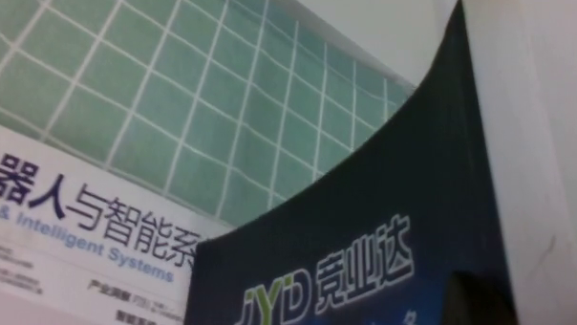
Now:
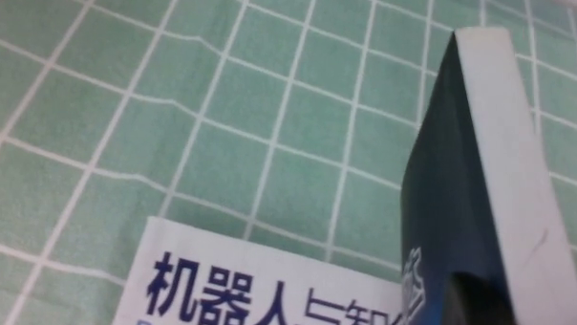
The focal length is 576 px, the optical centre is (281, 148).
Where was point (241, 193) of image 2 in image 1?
[40, 112]
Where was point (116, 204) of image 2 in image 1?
out of view
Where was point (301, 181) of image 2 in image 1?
[93, 114]
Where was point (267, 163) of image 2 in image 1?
[67, 95]
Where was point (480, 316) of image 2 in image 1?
on the gripper
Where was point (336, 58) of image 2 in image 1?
[141, 32]
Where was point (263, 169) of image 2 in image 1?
[62, 98]
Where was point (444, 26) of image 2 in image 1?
[232, 31]
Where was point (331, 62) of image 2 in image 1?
[136, 33]
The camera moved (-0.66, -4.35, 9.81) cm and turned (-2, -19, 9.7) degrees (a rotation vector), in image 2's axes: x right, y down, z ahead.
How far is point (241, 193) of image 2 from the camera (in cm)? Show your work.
In image 1: (40, 112)
Lens distortion: small
With the camera's turn undone = (40, 112) rotated by (2, 19, -9.7) degrees = (239, 118)
Parallax in y = 118 - 193 = -75 px
Pixels from centre = 118 - 148 = -30 px
Depth = (focal length · move down - pixels from centre · move ahead) / parallax = (576 · (-4.35) - (-30) · 9.81) / (-75) = (-2505.6 - (-294.3)) / (-75) = -2211.3 / (-75) = 29.5 cm
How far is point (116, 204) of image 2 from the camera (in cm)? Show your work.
In image 1: out of view, so can't triangulate
Depth by eye ≈ 27.0 cm
